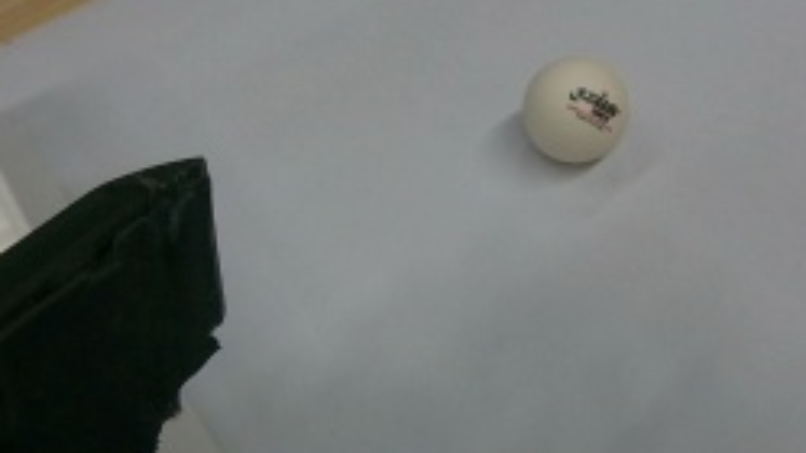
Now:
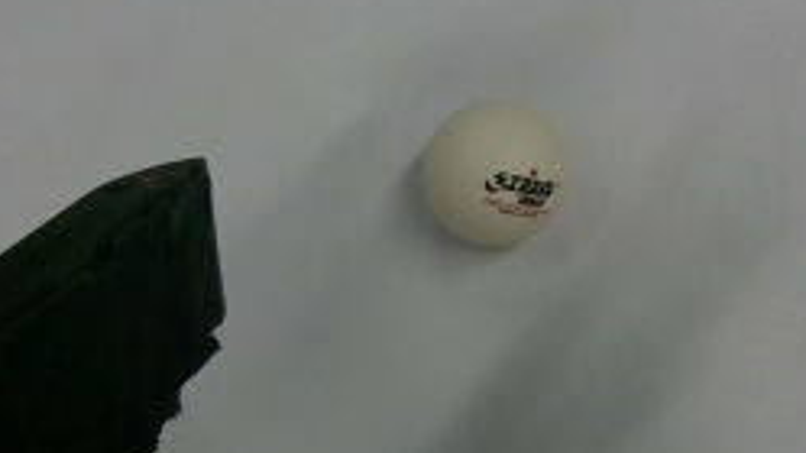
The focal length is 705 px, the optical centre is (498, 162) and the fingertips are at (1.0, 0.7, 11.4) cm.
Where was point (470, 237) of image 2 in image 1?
[552, 153]
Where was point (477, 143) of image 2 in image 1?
[563, 76]
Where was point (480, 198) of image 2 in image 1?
[564, 106]
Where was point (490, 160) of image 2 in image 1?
[574, 82]
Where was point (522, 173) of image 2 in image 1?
[596, 92]
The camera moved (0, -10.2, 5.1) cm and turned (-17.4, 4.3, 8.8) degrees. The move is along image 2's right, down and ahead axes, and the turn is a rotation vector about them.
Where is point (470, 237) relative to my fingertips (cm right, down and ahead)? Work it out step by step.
Same point in image 1: (552, 153)
Lens distortion: small
With the camera's turn undone = (552, 153) rotated by (17.4, -4.3, -8.8) degrees = (481, -72)
Disparity in y = -72 − 237 = -309 px
Pixels from centre = -72 − 162 = -234 px
Depth = (focal length × move down − pixels from centre × move ahead) ÷ disparity = (705 × (-10.2) − (-234) × 5.1) ÷ (-309) = (-7191 − (-1193.4)) ÷ (-309) = -5997.6 ÷ (-309) = 19.4 cm
Right of the camera = (x − centre x) × depth ÷ focal length = (470 − 498) × 19.4 ÷ 705 = -0.8 cm
Down from the camera = (y − centre y) × depth ÷ focal length = (237 − 162) × 19.4 ÷ 705 = 2.1 cm
From the fingertips = (right, down, depth) − fingertips = (-0.8, 2.1, 19.4) − (1.0, 0.7, 11.4) = (-1.8, 1.4, 8.0) cm
Between the fingers? no
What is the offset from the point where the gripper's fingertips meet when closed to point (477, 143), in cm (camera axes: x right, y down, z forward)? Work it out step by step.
Same point in image 1: (563, 76)
Lens distortion: small
With the camera's turn undone = (563, 76) rotated by (17.4, -4.3, -8.8) degrees = (481, -161)
Disparity in y = -161 − 143 = -304 px
Pixels from centre = -161 − 162 = -323 px
Depth = (focal length × move down − pixels from centre × move ahead) ÷ disparity = (705 × (-10.2) − (-323) × 5.1) ÷ (-304) = (-7191 − (-1647.3)) ÷ (-304) = -5543.7 ÷ (-304) = 18.2 cm
Right of the camera = (x − centre x) × depth ÷ focal length = (477 − 498) × 18.2 ÷ 705 = -0.5 cm
Down from the camera = (y − centre y) × depth ÷ focal length = (143 − 162) × 18.2 ÷ 705 = -0.5 cm
From the fingertips = (right, down, depth) − fingertips = (-0.5, -0.5, 18.2) − (1.0, 0.7, 11.4) = (-1.5, -1.2, 6.8) cm
Between the fingers? no
